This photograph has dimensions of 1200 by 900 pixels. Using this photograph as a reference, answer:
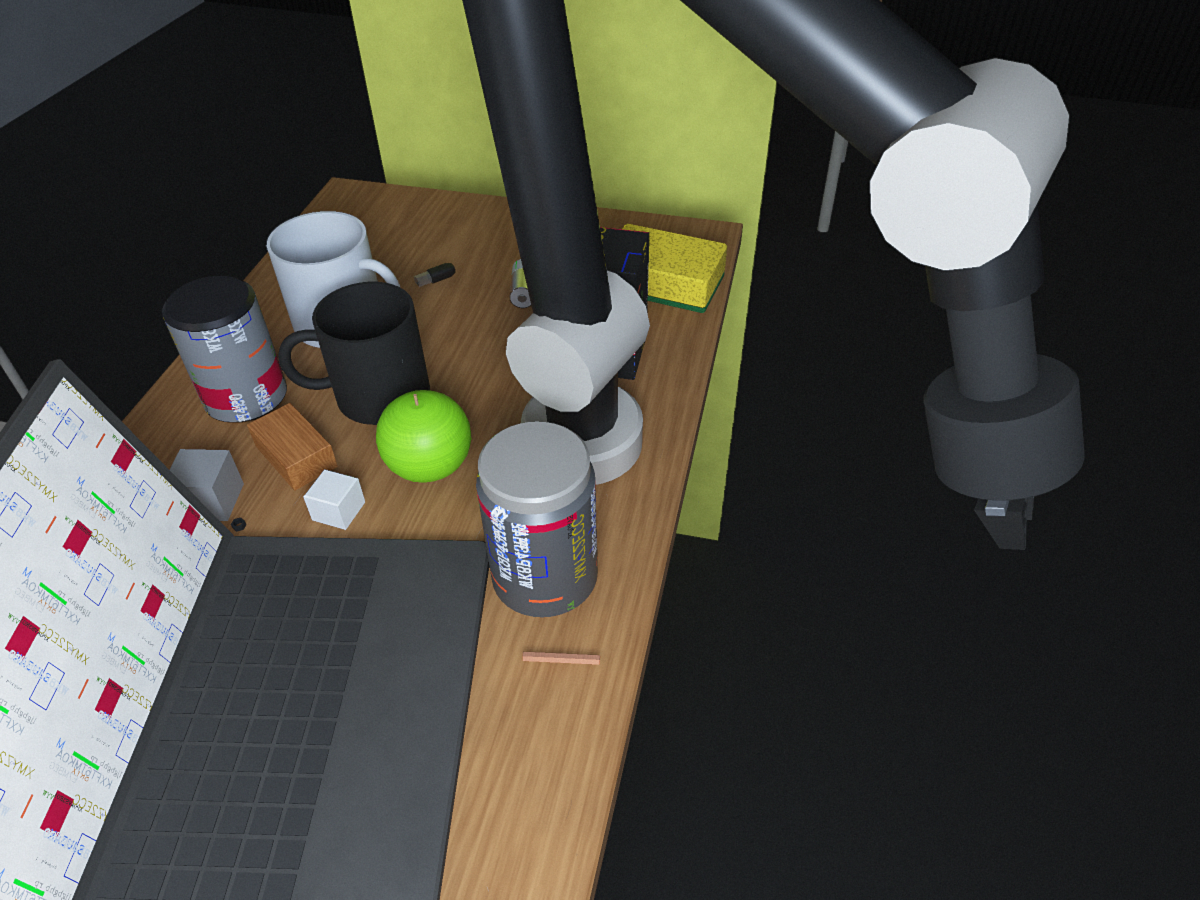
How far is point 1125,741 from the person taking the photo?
1381mm

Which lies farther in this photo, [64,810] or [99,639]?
[99,639]

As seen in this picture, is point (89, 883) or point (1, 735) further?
point (89, 883)

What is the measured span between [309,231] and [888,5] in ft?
8.593

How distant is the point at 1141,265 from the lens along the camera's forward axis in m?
2.246

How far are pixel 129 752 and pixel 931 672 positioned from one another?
1.239 metres

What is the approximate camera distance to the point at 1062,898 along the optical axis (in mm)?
1226

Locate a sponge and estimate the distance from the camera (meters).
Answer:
[683,269], 0.890 meters

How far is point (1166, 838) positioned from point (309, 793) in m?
1.264

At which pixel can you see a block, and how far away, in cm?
(210, 478), 70.1 cm

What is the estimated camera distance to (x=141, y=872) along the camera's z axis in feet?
1.715

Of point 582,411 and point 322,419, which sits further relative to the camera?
point 322,419

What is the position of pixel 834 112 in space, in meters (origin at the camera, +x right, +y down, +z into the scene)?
(0.119, -0.171, 0.460)

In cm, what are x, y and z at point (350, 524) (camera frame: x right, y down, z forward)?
(-19.8, 5.9, 71.9)

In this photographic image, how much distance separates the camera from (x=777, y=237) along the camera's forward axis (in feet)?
7.728

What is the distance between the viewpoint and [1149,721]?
1403mm

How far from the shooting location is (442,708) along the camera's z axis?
0.593m

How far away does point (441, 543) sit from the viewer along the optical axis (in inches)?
27.13

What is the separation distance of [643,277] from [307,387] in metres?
0.311
